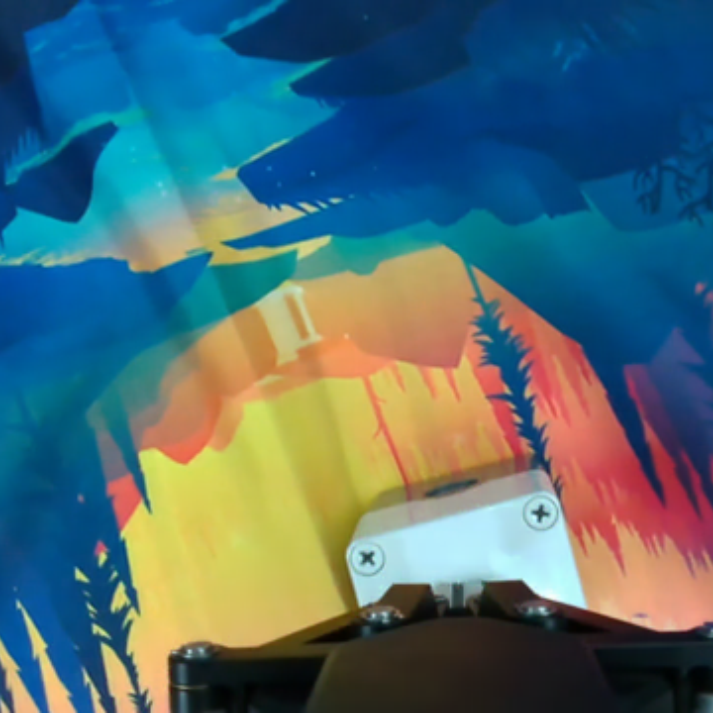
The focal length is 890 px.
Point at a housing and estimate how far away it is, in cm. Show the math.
Location: (462, 539)
Edges: (355, 530), (567, 532)
Size in the image = √((567 − 355)² + (532 − 530)²) = 212 px
Physical size ≈ 7.5 cm
Distance from the camera = focal length × physical size / size in the image = 890 × 7.5 / 212 = 31.5 cm
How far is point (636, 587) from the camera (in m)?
0.385
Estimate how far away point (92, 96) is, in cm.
36.9
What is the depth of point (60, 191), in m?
0.373
